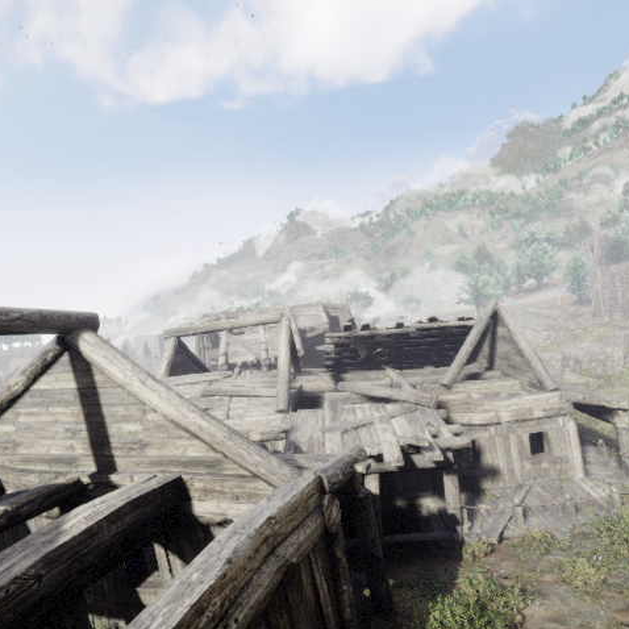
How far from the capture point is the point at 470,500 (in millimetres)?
12991

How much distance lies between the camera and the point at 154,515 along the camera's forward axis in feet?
20.6

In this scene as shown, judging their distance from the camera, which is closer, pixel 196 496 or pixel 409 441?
pixel 196 496

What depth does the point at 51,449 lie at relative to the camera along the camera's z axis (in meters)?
8.14

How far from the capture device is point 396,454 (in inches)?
421

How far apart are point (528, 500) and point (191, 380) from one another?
12.1 m

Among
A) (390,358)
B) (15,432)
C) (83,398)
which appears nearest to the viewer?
(83,398)

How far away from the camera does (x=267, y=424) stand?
45.0 ft

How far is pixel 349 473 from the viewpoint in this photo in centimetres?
722

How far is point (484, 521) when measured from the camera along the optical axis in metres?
11.7

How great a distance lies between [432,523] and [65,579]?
10.4 meters

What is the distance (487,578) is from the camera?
9.42 meters

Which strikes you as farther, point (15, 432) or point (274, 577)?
point (15, 432)

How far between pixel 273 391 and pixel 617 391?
19948 millimetres

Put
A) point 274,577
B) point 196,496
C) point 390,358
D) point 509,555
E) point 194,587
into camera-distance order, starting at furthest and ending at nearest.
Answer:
point 390,358
point 509,555
point 196,496
point 274,577
point 194,587

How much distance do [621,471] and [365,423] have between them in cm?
995

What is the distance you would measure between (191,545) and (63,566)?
246cm

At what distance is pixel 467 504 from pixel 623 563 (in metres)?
4.54

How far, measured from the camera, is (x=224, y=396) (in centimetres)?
1488

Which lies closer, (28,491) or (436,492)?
(28,491)

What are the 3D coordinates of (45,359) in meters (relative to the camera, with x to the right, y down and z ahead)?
(-4.86, 0.86, 8.11)

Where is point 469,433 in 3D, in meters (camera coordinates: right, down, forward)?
(5.21, 4.04, 13.60)

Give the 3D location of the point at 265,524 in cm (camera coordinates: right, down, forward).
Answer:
(-55, 244, 486)
